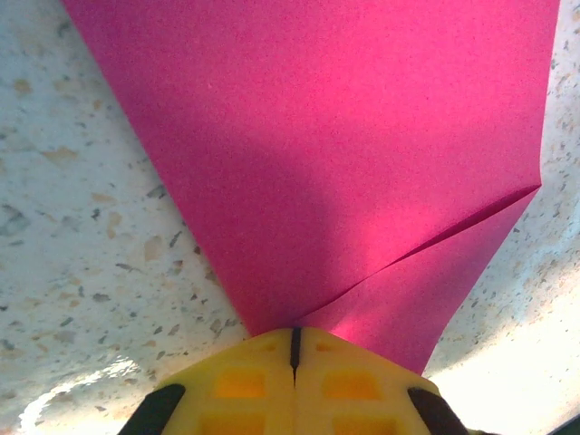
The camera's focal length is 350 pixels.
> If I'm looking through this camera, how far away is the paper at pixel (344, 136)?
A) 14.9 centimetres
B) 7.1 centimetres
B
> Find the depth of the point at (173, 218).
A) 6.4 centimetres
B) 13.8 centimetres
A
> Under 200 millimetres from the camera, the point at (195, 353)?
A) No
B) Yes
B
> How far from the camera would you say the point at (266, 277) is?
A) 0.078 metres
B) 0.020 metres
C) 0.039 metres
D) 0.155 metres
A
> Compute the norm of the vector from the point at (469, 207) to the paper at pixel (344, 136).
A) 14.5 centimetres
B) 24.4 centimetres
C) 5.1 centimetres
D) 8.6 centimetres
C
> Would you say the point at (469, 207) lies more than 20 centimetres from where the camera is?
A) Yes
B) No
B
